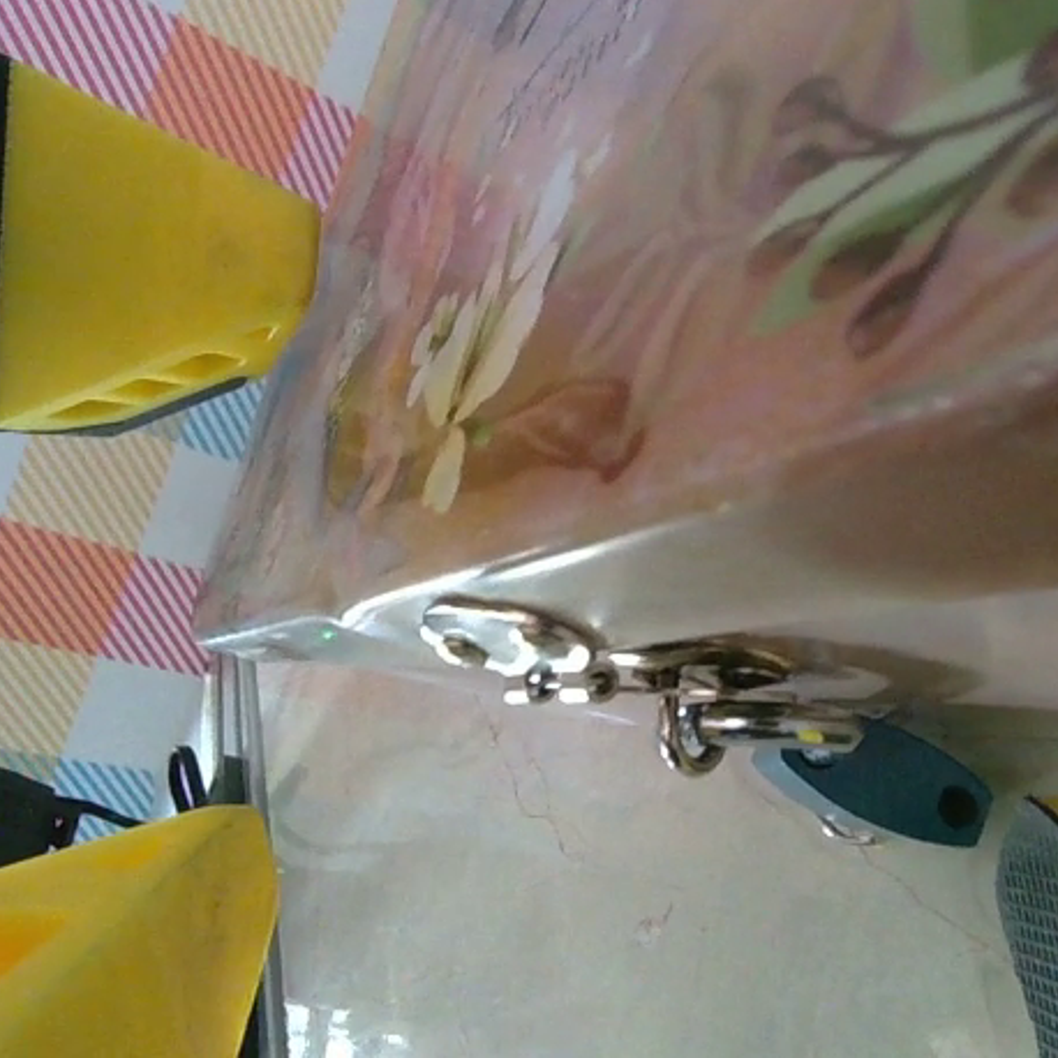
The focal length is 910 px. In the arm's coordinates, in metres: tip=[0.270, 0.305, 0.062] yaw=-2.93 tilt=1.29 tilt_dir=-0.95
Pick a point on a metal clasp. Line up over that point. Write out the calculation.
Metal clasp: at (507, 638)
Where the gripper would land: (957, 909)
Error right in the picture ≈ 0.018 m (as if seen from straight overhead; perspective puts the point's pixel left of the landing spot)
Error up in the picture ≈ 0.008 m
Picture right, in the arm's axes = (cos(yaw), sin(yaw)) = (cos(-2.93), sin(-2.93)) = (-0.978, -0.210)
Picture up, in the arm's axes = (-sin(yaw), cos(yaw)) = (0.210, -0.978)
Move = error right * picture right + error up * picture up = 0.018 * (-0.978, -0.210) + 0.008 * (0.210, -0.978) = (-0.016, -0.012) m
New position = tip + move = (0.270, 0.305) + (-0.016, -0.012) = (0.254, 0.293) m
Length of the move = sqrt((-0.016)^2 + (-0.012)^2) = 0.02000 m
Lined up before the move (within 0.02 m)? 0.02000 >= 0.02, so no
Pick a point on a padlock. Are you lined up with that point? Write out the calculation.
Padlock: at (876, 781)
Where the gripper would land: (957, 909)
Error right in the picture ≈ 0.011 m (as if seen from straight overhead; perspective puts the point's pixel left of the landing spot)
Error up in the picture ≈ 0.009 m
Picture right, in the arm's axes = (cos(yaw), sin(yaw)) = (cos(-2.93), sin(-2.93)) = (-0.978, -0.210)
Picture up, in the arm's axes = (-sin(yaw), cos(yaw)) = (0.210, -0.978)
Move = error right * picture right + error up * picture up = 0.011 * (-0.978, -0.210) + 0.009 * (0.210, -0.978) = (-0.009, -0.011) m
New position = tip + move = (0.270, 0.305) + (-0.009, -0.011) = (0.261, 0.294) m
Length of the move = sqrt((-0.009)^2 + (-0.011)^2) = 0.014 m
Lined up (within 0.02 m)? 0.014 < 0.02, so yes
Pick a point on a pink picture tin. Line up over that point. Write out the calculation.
Pink picture tin: at (865, 227)
Where the gripper would land: (957, 909)
Error right in the picture ≈ 0.064 m (as if seen from straight overhead; perspective puts the point's pixel left of the landing spot)
Error up in the picture ≈ 0.006 m
Picture right, in the arm's axes = (cos(yaw), sin(yaw)) = (cos(-2.93), sin(-2.93)) = (-0.978, -0.210)
Picture up, in the arm's axes = (-sin(yaw), cos(yaw)) = (0.210, -0.978)
Move = error right * picture right + error up * picture up = 0.064 * (-0.978, -0.210) + 0.006 * (0.210, -0.978) = (-0.061, -0.019) m
New position = tip + move = (0.270, 0.305) + (-0.061, -0.019) = (0.209, 0.286) m
Length of the move = sqrt((-0.061)^2 + (-0.019)^2) = 0.064 m
Lined up before the move (within 0.02 m)? 0.064 >= 0.02, so no
